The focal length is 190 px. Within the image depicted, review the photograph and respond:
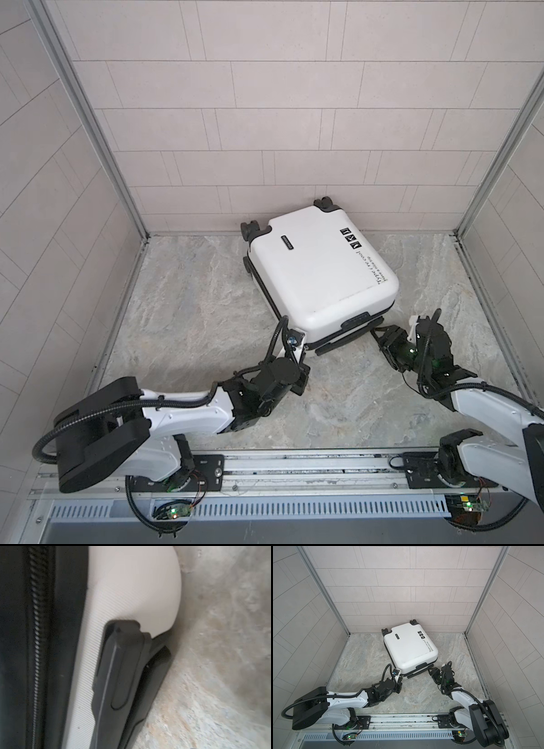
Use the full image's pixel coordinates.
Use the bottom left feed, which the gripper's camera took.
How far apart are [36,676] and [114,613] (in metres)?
0.04

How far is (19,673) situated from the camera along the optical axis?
0.07 m

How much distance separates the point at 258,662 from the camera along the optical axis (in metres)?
0.11

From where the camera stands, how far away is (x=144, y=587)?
99mm

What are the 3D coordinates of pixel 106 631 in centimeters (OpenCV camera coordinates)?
(-1.5, -0.7, 9.1)

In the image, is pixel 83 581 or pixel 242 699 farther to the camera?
pixel 242 699

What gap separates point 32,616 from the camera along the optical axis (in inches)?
2.67

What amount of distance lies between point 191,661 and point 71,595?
10.0 cm

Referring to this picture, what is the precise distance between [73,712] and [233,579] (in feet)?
0.40

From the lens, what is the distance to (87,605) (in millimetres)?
83

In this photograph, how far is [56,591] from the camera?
0.07 metres

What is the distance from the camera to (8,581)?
6.1 centimetres

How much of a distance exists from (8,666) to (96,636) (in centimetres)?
3.8

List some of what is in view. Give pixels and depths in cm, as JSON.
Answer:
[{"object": "black zipper", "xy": [34, 619], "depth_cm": 6.8}, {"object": "black handle", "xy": [122, 671], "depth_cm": 9.5}]

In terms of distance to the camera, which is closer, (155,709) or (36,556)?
(36,556)

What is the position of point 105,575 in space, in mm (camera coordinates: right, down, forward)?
(-14, -30, 84)

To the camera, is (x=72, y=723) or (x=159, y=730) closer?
(x=72, y=723)

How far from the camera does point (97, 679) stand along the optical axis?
100 millimetres
